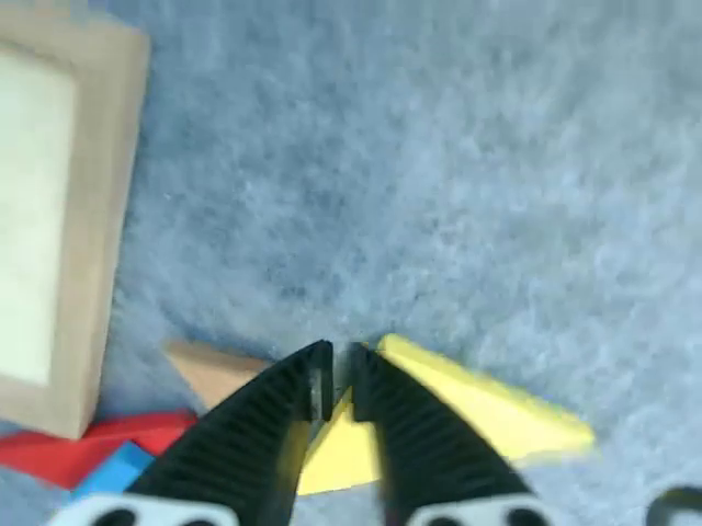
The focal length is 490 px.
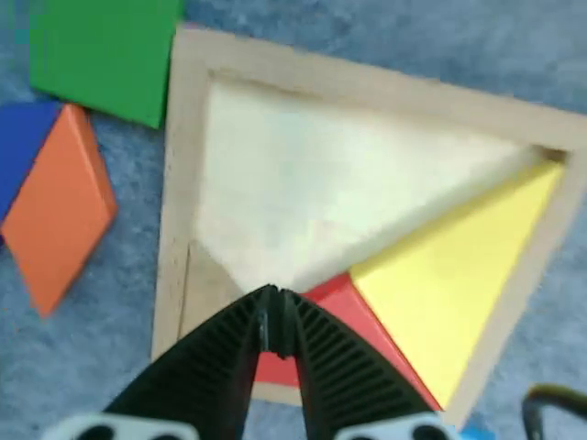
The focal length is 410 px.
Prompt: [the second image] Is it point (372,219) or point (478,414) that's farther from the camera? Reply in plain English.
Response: Point (478,414) lies farther out.

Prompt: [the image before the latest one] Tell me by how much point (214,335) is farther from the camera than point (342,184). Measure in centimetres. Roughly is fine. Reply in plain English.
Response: Roughly 2 cm.

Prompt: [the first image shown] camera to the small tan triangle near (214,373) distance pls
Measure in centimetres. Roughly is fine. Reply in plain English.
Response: 14 cm or so.

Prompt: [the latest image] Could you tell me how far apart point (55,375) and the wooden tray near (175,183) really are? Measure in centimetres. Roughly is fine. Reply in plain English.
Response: approx 10 cm

